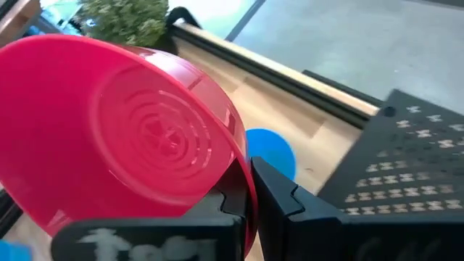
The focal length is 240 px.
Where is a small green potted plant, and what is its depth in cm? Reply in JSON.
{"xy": [123, 22], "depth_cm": 40.2}
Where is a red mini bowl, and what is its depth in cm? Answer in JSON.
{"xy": [123, 141], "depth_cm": 13.7}
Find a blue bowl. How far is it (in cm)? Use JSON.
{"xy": [268, 146], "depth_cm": 36.4}
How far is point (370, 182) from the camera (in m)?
0.195
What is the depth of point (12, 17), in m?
1.133
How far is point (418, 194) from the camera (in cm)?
18.0
